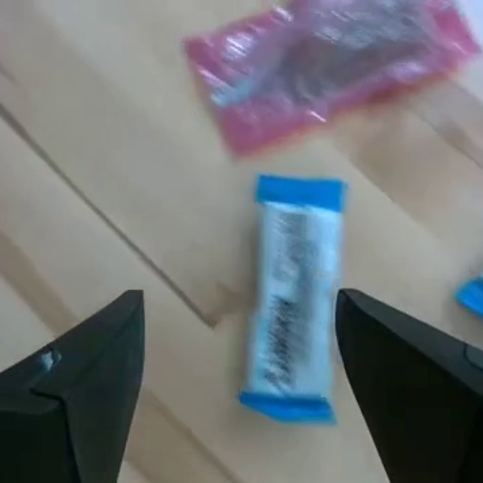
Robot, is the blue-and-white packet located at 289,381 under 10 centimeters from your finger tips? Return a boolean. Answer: true
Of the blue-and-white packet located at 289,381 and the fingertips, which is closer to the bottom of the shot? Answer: the blue-and-white packet located at 289,381
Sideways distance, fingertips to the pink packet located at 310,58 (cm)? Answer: 3.1 centimeters right
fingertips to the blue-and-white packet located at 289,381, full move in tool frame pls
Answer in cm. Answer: 1.7 centimeters right, 4.6 centimeters down, 3.2 centimeters forward
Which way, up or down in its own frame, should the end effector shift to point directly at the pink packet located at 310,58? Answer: up
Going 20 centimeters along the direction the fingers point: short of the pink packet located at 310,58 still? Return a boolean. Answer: false
